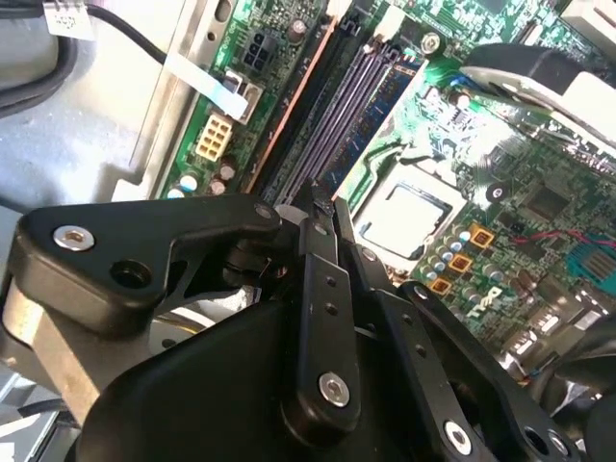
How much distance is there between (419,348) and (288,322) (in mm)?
30

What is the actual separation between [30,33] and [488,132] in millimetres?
217

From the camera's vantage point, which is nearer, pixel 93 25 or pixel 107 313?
pixel 107 313

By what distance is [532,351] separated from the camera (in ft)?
0.82

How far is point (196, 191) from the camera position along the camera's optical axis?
18.6 centimetres

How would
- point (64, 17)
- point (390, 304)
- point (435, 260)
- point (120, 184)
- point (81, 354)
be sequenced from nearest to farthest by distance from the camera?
1. point (81, 354)
2. point (390, 304)
3. point (64, 17)
4. point (120, 184)
5. point (435, 260)

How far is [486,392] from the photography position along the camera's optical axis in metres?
0.09

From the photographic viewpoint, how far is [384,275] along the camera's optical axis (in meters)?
0.12

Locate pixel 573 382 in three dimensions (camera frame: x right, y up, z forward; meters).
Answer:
(0.131, -0.075, 0.185)

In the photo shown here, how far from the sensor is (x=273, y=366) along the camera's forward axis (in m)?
0.07

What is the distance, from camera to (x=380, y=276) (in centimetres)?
11.8

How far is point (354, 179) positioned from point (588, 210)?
0.14m

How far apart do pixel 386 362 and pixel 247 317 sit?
3.2 centimetres

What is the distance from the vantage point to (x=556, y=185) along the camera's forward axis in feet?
0.66

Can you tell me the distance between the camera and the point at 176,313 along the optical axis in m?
0.23

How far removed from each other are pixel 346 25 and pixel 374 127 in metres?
0.04

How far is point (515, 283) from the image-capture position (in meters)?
0.23

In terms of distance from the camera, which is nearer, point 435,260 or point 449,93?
point 449,93

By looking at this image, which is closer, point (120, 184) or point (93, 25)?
point (93, 25)

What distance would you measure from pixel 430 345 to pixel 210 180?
13.0 cm

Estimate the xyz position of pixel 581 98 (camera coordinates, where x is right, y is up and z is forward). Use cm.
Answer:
(8.1, 3.9, 11.1)

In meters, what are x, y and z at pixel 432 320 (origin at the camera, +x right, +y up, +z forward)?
(0.035, -0.026, 0.107)

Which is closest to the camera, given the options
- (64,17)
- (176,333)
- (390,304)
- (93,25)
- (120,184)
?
(390,304)
